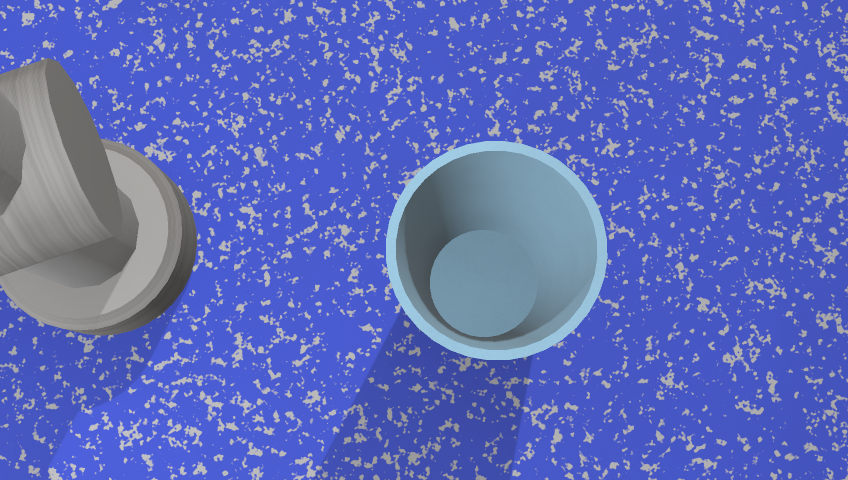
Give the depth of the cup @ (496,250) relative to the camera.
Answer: 44.7 centimetres.
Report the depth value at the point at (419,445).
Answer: It's about 44.0 centimetres away.
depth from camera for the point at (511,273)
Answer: Approximately 44.5 centimetres.
